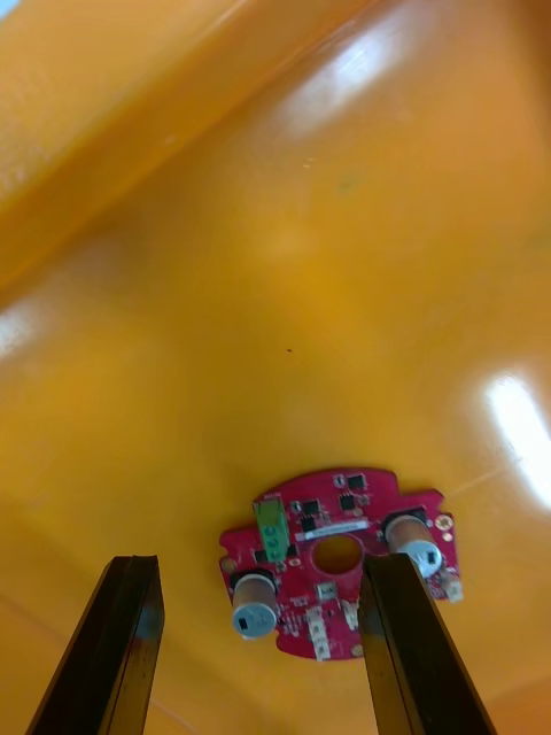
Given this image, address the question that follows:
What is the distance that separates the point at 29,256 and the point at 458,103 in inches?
5.03

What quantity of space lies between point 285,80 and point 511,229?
0.253ft

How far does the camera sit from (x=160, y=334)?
142mm

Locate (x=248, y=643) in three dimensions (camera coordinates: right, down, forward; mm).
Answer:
(-8, 135, 210)

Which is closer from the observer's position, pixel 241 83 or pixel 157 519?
pixel 241 83

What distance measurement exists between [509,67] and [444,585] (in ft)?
0.569

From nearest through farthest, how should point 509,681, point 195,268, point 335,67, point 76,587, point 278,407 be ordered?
point 335,67 → point 195,268 → point 278,407 → point 76,587 → point 509,681

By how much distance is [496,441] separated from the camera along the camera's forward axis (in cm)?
16.4

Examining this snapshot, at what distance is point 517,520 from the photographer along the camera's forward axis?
182mm

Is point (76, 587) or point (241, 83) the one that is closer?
point (241, 83)

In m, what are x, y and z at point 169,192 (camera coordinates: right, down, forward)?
(-0.026, -0.045, 0.124)

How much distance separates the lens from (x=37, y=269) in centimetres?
13.1

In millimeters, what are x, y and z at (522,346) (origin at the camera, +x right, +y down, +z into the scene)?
(85, -3, 148)

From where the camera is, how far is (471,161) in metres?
0.124

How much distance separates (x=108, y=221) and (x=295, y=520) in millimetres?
122

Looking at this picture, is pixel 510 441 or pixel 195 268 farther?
pixel 510 441

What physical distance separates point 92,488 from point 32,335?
6.2 cm

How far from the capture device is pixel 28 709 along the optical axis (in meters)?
0.183

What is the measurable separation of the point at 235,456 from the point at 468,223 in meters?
0.107

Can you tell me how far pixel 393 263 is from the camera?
0.443ft

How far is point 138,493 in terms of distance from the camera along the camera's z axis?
168 millimetres

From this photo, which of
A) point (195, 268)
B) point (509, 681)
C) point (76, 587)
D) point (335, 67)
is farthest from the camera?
point (509, 681)

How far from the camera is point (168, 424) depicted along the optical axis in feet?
0.512
